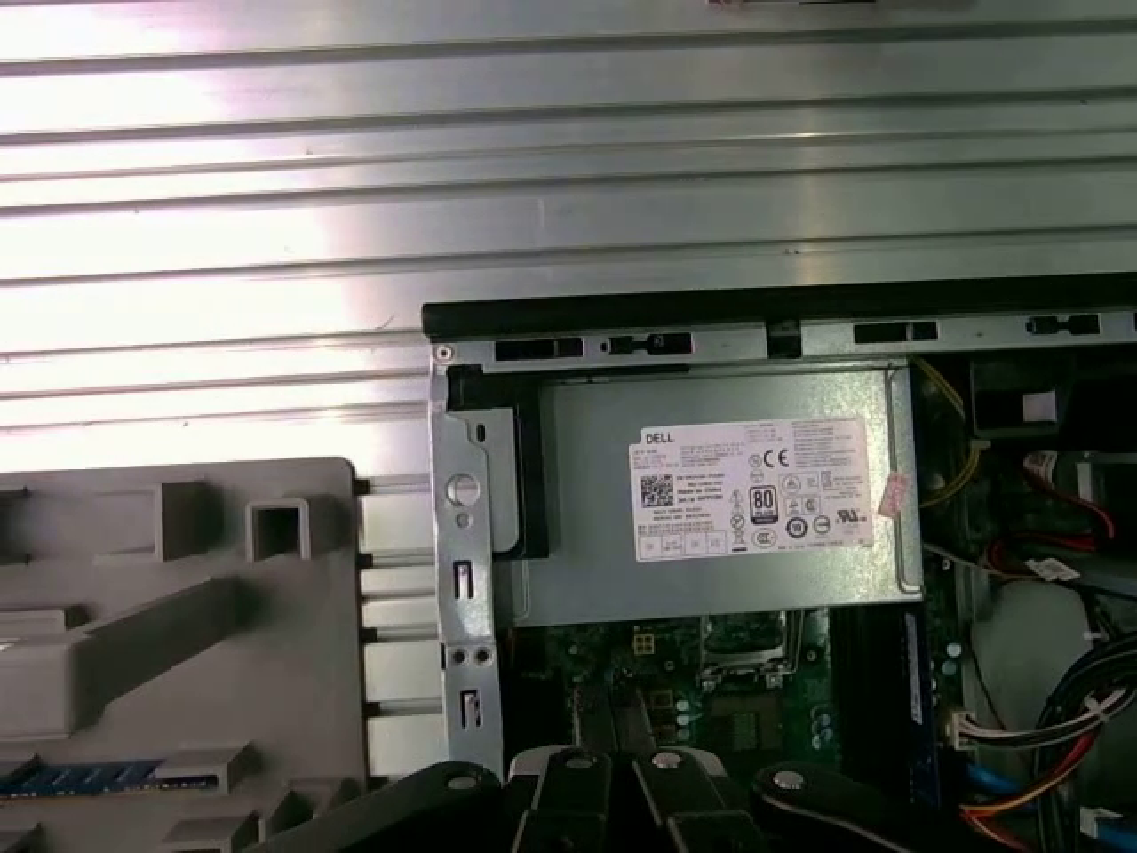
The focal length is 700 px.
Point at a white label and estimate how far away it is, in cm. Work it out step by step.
Pixel: (759, 487)
Opposite edges: (631, 495), (868, 479)
Size in the image = sqrt((868 - 631)**2 + (495 - 479)**2) = 238 px
True size ~ 7.8 cm
Depth = focal length * true size / size in the image = 700 * 7.8 / 238 = 22.9 cm
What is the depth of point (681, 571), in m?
0.225
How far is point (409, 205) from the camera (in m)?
0.386
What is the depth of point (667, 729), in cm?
35.7
